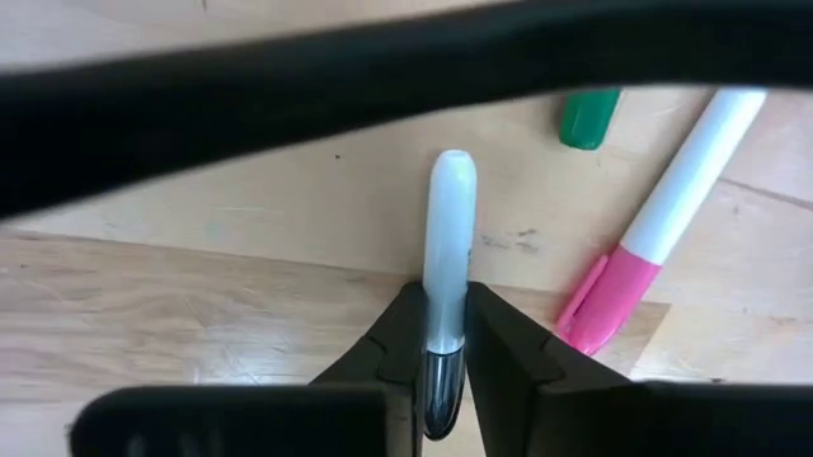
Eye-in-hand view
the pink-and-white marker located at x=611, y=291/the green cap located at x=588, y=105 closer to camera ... the green cap
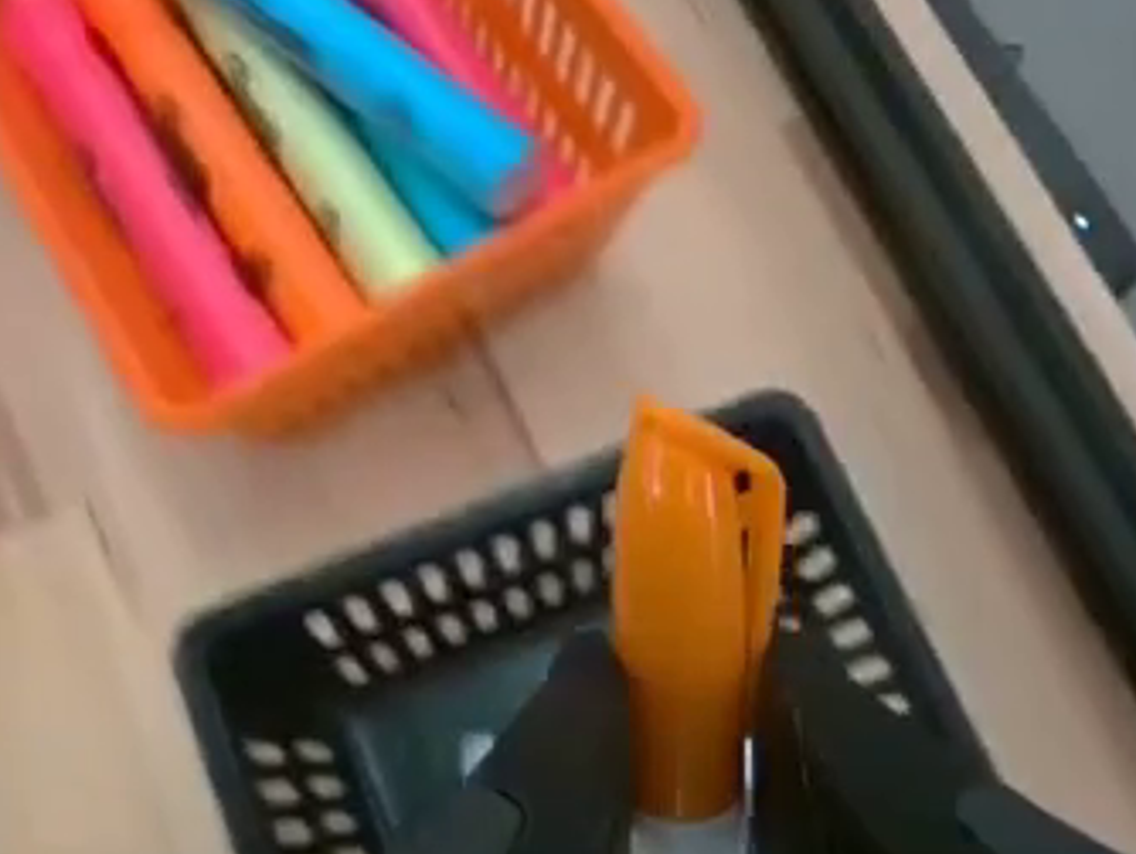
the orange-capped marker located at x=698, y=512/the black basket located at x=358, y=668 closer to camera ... the orange-capped marker
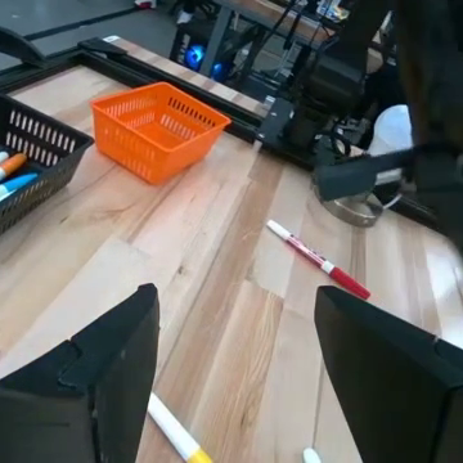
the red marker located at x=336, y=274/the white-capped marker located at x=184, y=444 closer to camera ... the white-capped marker
